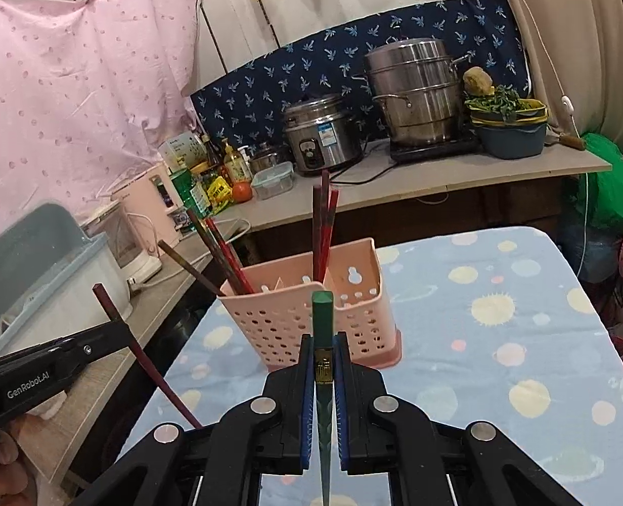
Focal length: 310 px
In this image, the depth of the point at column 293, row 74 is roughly 1.151 m.
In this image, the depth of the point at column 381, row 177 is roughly 0.872 m.
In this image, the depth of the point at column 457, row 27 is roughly 0.878 m.
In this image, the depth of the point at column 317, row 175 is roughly 1.092 m.
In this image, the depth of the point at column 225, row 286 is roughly 0.377 m.
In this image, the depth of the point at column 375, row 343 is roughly 0.346 m.
